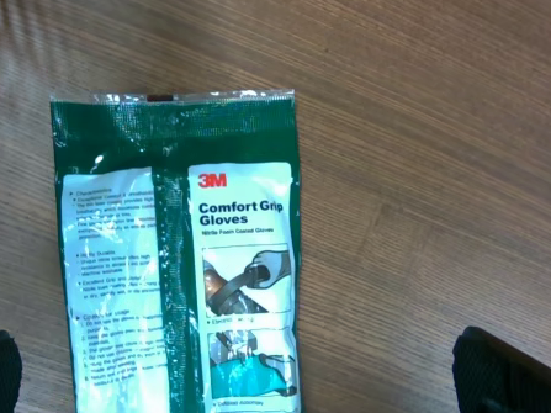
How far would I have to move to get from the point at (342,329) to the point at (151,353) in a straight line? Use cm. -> roughly 11.8 centimetres
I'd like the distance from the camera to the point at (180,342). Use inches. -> roughly 8.6 inches
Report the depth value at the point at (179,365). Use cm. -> roughly 21.9 centimetres
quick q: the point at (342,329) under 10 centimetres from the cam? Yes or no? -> no
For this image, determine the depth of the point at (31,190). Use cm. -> roughly 22.0 centimetres
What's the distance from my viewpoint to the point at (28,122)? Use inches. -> roughly 8.7 inches
